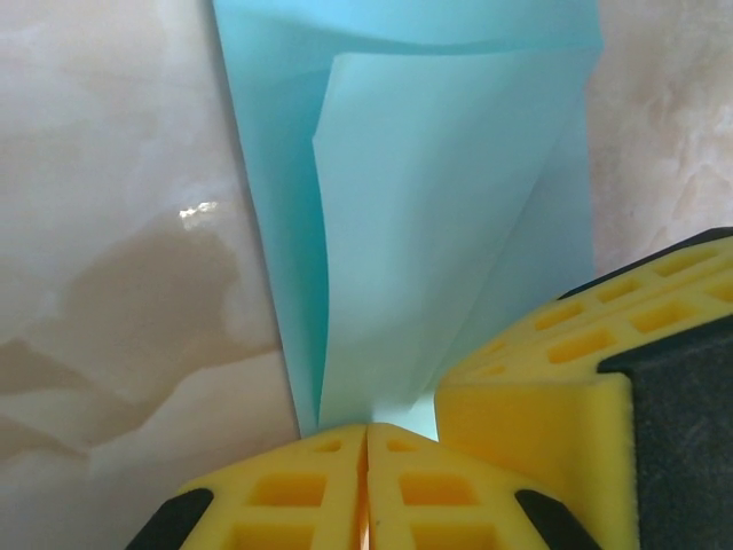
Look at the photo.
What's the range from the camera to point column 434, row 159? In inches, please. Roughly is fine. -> 4
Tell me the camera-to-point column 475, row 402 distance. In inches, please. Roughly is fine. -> 3
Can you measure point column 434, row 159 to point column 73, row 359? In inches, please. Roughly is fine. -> 3
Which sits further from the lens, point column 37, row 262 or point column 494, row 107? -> point column 494, row 107
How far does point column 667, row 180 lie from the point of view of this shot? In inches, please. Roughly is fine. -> 6
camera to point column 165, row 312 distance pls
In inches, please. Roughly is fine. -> 3
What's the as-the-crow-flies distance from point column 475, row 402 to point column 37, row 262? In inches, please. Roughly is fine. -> 3
